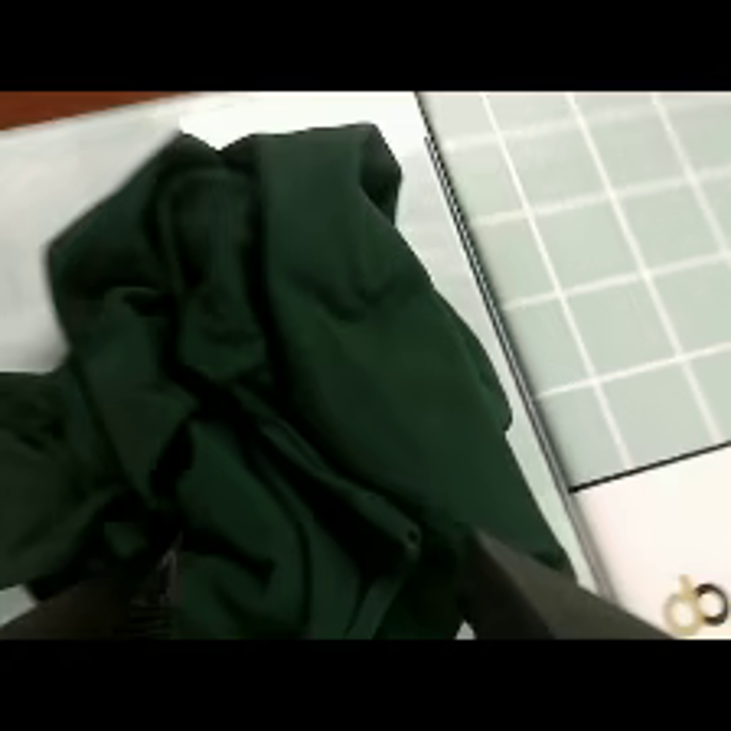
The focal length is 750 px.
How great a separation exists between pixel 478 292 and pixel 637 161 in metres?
0.134

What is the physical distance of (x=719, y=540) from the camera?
37.7 cm

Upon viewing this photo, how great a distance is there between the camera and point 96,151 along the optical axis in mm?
409

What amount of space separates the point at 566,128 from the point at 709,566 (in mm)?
258

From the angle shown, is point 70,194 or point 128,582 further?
point 70,194

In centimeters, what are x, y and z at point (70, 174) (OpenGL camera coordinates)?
(-13.3, 12.5, -40.4)

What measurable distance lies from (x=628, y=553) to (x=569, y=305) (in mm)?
135

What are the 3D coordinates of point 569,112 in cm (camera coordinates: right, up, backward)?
(15.0, 17.5, -44.6)

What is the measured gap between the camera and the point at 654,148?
444mm

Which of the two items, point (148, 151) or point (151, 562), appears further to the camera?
point (148, 151)

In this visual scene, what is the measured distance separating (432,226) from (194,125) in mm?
144

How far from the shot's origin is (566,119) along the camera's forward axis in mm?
445

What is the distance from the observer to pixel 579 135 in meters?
0.443

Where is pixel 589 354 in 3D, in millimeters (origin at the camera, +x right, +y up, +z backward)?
(146, 28, -403)

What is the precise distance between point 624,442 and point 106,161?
315 mm

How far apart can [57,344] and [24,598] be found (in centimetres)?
12.4

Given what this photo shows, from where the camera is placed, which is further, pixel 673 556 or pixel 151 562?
pixel 673 556

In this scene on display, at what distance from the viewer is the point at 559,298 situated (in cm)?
41.2

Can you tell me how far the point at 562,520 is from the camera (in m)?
0.373

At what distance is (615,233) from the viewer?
42.6 centimetres

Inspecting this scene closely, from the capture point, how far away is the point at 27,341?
1.230ft
